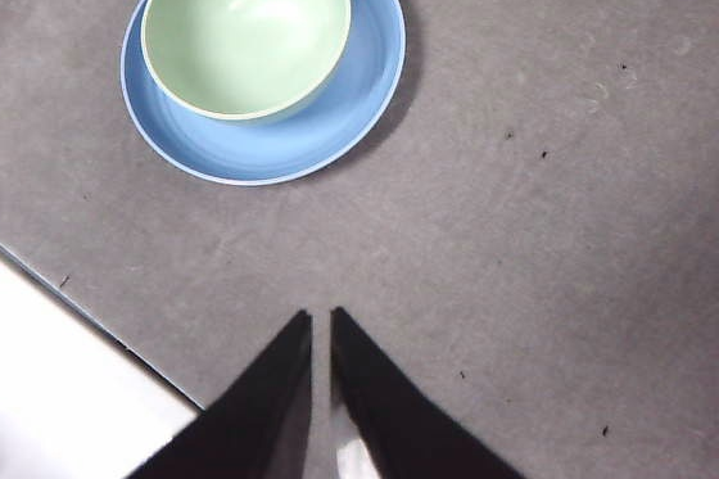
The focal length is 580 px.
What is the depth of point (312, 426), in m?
0.36
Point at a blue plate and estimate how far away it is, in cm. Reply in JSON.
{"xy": [221, 152], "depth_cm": 41.8}
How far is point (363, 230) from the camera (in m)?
0.39
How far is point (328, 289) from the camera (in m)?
0.39
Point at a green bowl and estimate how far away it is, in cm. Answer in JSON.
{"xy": [244, 31], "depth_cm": 43.8}
